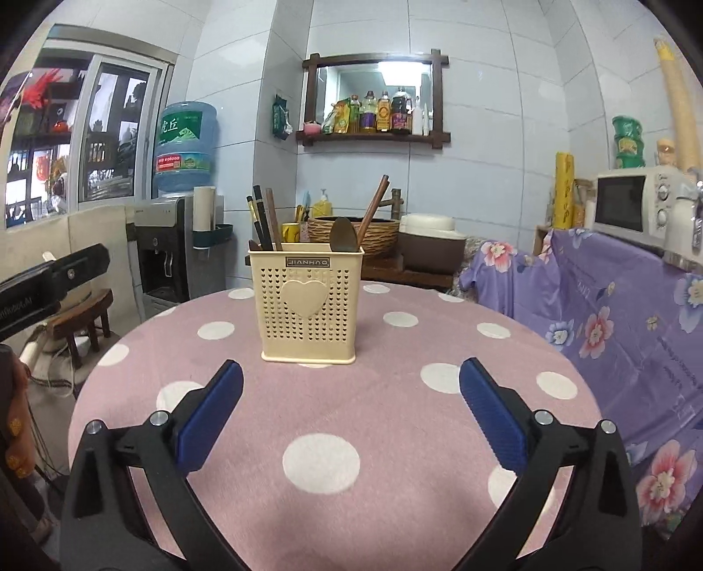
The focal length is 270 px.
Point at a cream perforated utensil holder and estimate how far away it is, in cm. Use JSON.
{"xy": [307, 302], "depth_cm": 33.1}
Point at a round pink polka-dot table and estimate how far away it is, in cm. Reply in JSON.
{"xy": [333, 421], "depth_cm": 25.4}
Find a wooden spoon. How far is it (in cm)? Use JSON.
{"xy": [344, 234], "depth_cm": 34.2}
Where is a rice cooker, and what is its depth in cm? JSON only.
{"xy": [433, 245], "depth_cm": 81.0}
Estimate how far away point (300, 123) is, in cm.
124.5
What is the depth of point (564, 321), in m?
0.731
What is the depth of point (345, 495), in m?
0.168
